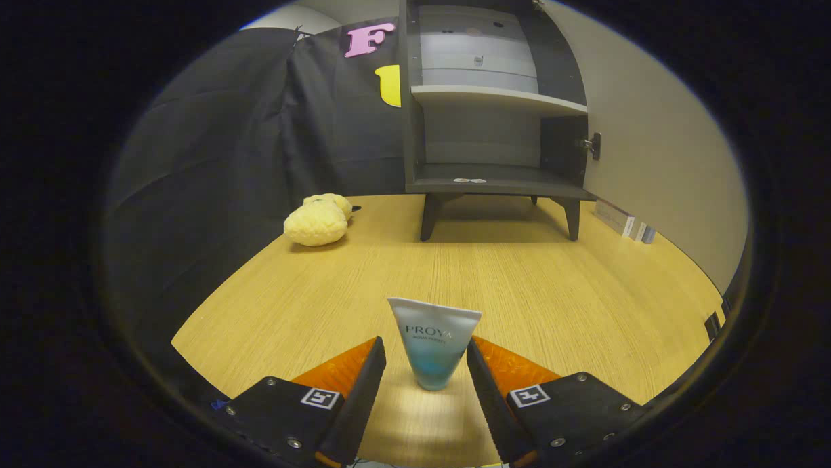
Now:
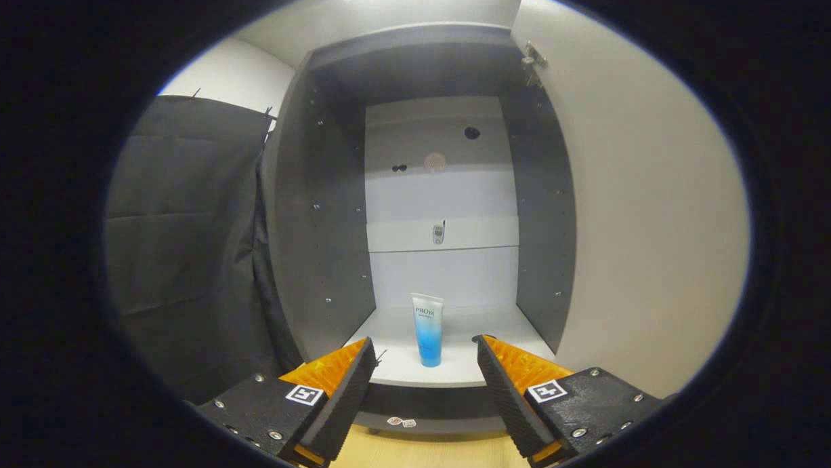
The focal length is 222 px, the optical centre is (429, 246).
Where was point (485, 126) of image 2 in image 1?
[506, 23]
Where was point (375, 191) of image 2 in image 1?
[429, 40]
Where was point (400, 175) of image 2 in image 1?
[448, 35]
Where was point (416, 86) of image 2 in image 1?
out of view
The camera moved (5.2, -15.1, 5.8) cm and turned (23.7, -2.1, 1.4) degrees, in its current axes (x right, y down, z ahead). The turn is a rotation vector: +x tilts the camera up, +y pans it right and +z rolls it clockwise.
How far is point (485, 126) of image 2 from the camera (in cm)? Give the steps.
Match in image 1: (506, 23)
Lens distortion: too large to triangulate
Estimated depth ~ 18.2 cm
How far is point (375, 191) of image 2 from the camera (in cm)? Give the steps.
Match in image 1: (429, 40)
Lens distortion: too large to triangulate
Estimated depth ~ 19.7 cm
